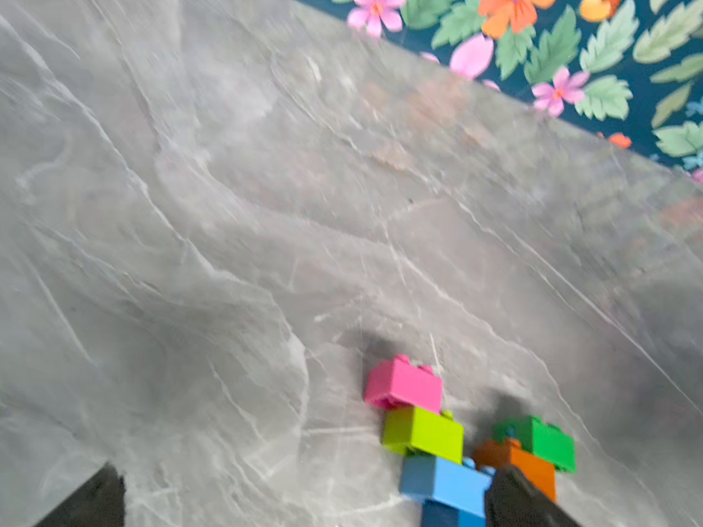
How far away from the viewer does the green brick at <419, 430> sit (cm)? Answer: 19.7 cm
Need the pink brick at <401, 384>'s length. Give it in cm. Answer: 4.1 cm
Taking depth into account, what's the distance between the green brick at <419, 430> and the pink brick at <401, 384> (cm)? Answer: 2.4 cm
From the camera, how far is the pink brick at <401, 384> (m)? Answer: 0.204 m
